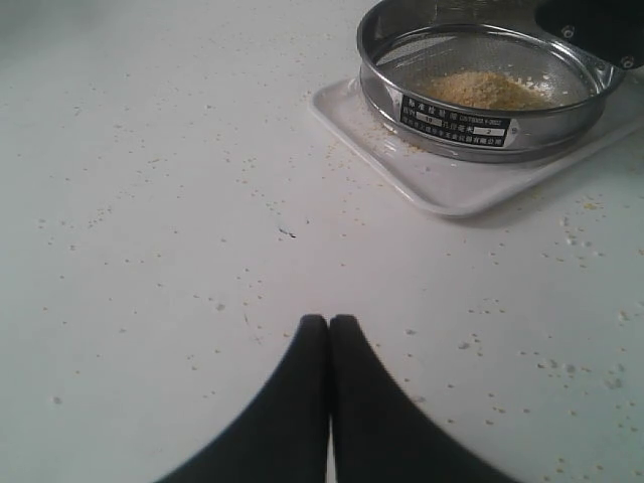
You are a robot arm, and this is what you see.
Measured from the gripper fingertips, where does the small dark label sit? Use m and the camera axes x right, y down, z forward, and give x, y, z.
(0.094, -0.094, 0.217)
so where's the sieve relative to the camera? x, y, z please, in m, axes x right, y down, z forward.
(0.088, -0.164, 0.462)
